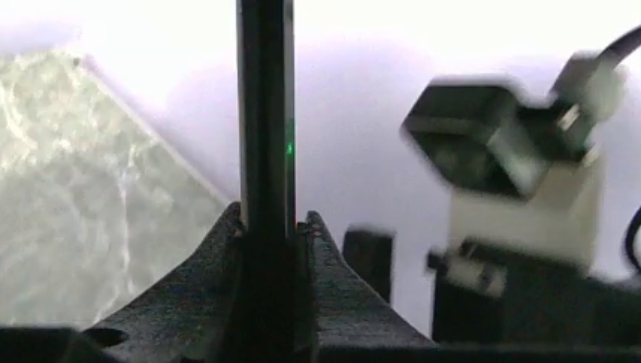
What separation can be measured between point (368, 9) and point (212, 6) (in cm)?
21.5

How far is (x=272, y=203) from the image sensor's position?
0.365 feet

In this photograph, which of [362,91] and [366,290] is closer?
[366,290]

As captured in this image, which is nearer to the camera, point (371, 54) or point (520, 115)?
point (520, 115)

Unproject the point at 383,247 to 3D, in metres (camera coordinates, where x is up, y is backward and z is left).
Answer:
(-0.026, -0.257, -0.025)

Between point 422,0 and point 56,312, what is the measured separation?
462 mm

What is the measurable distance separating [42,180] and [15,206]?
0.051 metres

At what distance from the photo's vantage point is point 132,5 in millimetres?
838

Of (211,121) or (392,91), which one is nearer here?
(392,91)

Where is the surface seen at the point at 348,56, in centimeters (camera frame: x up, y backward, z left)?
(13.3, -67.7, -3.0)

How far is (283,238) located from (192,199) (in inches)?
27.75

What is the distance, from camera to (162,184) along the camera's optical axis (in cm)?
79.9

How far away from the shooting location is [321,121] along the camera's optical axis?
0.727 m

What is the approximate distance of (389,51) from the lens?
648 millimetres

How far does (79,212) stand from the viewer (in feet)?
2.348

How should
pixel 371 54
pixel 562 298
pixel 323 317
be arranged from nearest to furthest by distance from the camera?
pixel 323 317
pixel 562 298
pixel 371 54

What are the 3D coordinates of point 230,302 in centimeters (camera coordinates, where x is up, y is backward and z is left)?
(-1.7, -9.2, 1.3)

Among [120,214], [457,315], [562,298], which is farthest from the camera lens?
[120,214]

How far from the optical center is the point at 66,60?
0.887 m

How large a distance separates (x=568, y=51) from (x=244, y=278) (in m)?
0.508

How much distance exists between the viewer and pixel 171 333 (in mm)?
78

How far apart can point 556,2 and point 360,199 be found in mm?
301

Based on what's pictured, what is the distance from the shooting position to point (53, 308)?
62.4cm
